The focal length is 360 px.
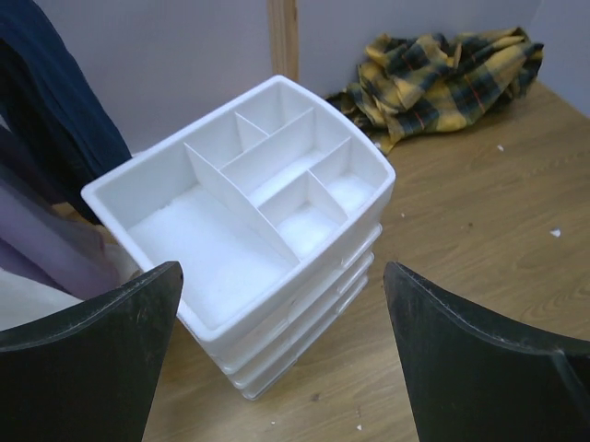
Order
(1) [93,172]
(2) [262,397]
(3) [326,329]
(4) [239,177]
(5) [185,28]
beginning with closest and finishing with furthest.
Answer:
(1) [93,172] → (4) [239,177] → (2) [262,397] → (3) [326,329] → (5) [185,28]

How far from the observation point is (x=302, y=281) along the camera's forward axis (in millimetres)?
325

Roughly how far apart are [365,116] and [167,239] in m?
0.487

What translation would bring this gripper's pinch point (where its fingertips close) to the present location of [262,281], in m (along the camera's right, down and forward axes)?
(-0.024, 0.030, 0.169)

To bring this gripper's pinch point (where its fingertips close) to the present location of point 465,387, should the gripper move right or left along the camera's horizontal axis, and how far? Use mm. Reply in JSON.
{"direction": "right", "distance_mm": 44}

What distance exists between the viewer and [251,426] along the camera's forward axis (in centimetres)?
42.8

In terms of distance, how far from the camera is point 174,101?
669 mm

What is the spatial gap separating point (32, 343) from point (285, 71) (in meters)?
0.536

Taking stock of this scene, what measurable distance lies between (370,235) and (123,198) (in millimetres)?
255

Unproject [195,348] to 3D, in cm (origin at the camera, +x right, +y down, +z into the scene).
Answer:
(-13.6, 16.6, 48.4)

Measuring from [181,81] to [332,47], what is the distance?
0.297m

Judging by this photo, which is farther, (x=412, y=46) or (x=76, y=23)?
(x=412, y=46)

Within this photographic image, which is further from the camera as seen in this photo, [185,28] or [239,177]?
[185,28]

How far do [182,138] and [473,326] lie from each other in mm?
306

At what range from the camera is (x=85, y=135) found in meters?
0.289

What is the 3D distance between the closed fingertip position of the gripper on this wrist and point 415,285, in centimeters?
5.6

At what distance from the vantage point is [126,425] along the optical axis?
0.338 ft

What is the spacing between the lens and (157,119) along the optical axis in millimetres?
682

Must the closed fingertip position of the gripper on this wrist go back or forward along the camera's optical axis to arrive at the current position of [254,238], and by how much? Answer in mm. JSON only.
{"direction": "forward", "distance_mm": 195}

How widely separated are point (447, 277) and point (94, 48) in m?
0.641

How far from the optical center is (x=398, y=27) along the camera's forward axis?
718 mm

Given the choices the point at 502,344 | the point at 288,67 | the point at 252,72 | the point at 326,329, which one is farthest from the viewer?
the point at 252,72

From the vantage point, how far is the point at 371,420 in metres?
0.428

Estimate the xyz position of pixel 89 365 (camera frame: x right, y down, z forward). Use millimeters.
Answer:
(-49, 33, 85)

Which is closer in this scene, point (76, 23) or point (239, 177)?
point (239, 177)

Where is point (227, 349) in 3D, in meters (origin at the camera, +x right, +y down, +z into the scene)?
(-0.058, 0.102, 0.297)

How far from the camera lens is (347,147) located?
37.5cm
